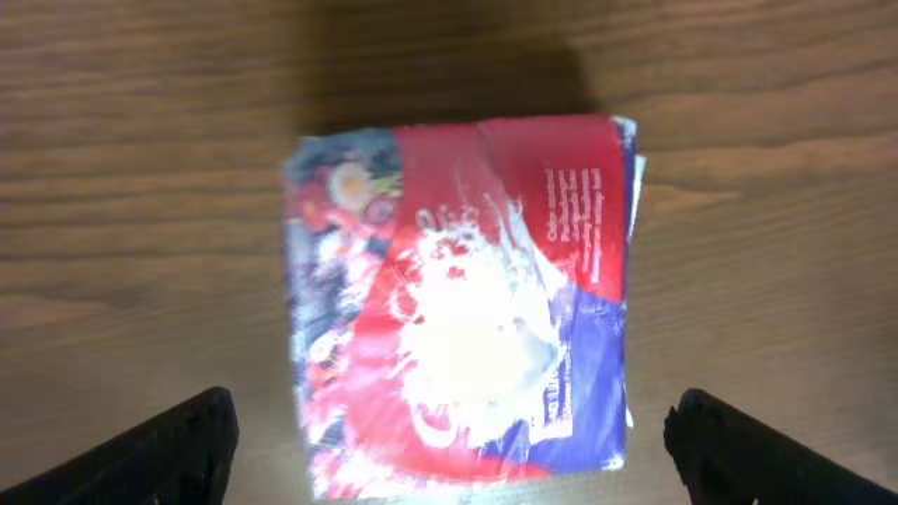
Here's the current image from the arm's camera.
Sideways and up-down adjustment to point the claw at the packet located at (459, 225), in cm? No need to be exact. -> right by 0 cm, then up by 2 cm
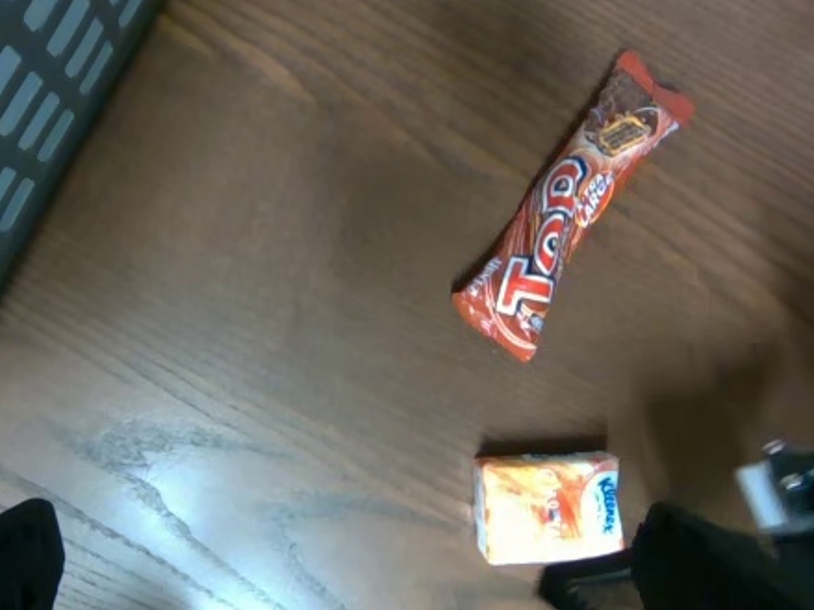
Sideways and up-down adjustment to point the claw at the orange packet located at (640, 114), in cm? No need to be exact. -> right by 16 cm, then up by 3 cm
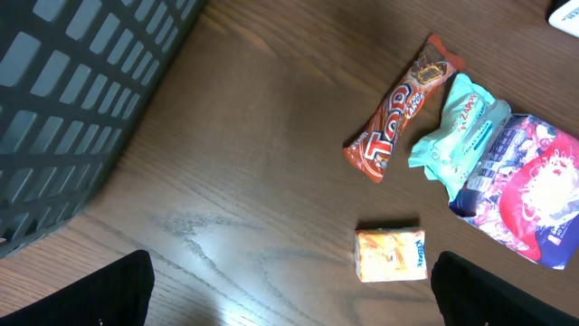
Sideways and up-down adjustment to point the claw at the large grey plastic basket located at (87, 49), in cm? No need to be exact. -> left by 12 cm, then up by 6 cm
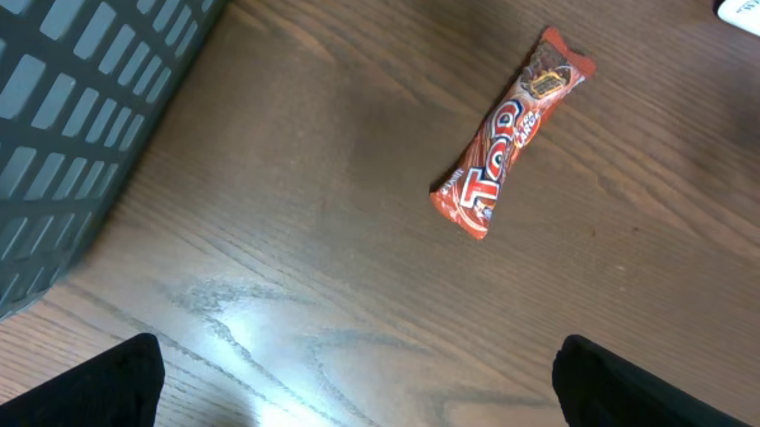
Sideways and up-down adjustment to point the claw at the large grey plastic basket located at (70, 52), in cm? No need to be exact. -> left by 12 cm, then up by 6 cm
